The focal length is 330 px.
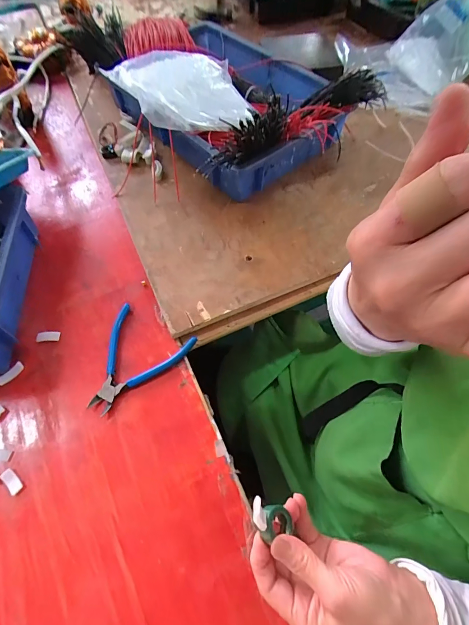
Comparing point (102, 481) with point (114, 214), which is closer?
point (102, 481)

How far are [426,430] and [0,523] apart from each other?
0.46 meters

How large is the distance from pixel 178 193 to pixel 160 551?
50.5 cm

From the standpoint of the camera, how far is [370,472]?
0.37 m

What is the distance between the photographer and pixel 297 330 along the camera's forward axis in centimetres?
59.2

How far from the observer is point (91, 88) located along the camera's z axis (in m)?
0.74

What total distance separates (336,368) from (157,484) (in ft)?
1.00

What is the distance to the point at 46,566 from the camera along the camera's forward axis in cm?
33.7

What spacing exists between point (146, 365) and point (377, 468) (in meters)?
0.30

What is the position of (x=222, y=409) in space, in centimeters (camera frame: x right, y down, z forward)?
(-2.0, 16.5, 56.1)

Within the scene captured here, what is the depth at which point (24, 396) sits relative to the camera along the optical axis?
42.7 cm

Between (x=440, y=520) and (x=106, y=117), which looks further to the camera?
(x=106, y=117)

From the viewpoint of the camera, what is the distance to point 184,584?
327 millimetres

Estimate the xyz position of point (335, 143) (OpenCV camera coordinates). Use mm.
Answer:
(191, -318, 625)

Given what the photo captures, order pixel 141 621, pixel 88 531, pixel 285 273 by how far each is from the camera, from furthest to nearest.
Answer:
pixel 285 273, pixel 88 531, pixel 141 621

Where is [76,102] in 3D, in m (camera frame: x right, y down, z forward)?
(-0.351, -0.465, 0.733)

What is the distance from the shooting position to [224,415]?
22.05 inches

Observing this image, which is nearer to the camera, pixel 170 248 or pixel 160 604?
pixel 160 604

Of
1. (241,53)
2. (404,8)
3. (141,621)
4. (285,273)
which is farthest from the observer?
(404,8)

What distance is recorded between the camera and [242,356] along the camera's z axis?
56.2 centimetres

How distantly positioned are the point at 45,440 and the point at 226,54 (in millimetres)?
737

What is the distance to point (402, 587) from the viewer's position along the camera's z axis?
0.875ft

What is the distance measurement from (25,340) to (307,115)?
513 millimetres
